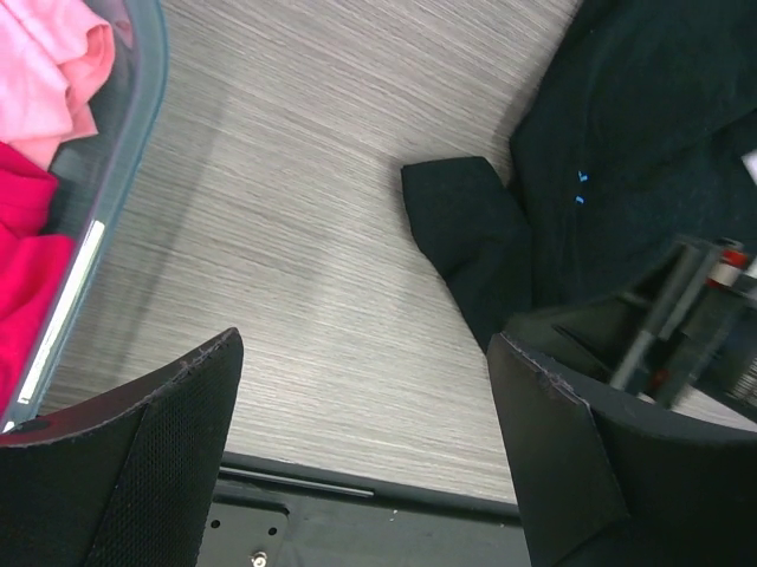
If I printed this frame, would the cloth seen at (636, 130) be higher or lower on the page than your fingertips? The cloth seen at (636, 130) is higher in the frame.
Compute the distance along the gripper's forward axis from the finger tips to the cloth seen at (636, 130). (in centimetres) The cloth seen at (636, 130): 27.0 cm.
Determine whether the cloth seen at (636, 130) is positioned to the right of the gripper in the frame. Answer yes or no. Yes.
